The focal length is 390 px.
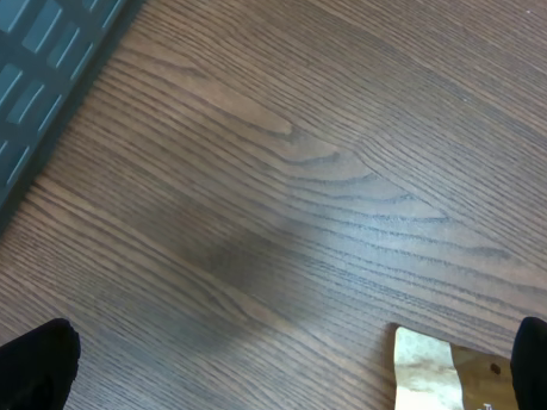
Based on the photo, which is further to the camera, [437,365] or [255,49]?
[255,49]

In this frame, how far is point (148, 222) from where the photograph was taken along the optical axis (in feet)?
0.926

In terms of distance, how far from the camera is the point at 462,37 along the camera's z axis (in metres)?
0.292

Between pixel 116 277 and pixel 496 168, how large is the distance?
11.54 inches

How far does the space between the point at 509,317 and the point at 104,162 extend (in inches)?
12.64

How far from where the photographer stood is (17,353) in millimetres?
75

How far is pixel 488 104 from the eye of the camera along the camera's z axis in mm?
289

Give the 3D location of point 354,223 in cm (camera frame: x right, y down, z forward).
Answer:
(6.0, 1.4, 28.4)

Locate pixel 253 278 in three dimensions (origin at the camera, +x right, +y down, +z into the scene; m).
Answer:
(-0.014, 0.053, 0.281)

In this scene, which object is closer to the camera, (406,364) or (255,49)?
(406,364)

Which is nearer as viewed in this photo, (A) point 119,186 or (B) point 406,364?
(B) point 406,364

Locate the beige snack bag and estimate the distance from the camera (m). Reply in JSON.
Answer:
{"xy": [441, 371], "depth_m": 0.255}

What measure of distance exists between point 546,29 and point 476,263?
19.3 cm

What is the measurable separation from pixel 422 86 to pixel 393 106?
0.091ft

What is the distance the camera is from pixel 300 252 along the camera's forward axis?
28.3 centimetres

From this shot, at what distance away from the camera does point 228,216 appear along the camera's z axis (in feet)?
0.929

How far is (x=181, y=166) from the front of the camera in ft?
0.933

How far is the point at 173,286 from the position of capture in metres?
0.281
